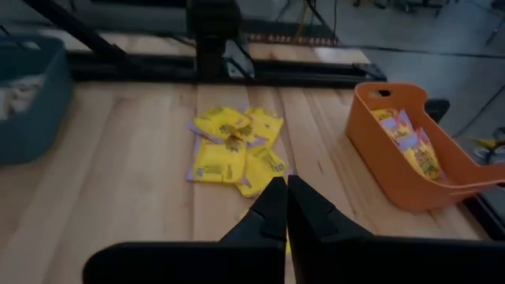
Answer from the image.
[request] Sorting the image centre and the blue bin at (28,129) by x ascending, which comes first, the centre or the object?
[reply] the object
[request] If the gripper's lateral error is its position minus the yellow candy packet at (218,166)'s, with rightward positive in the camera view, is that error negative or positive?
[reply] positive
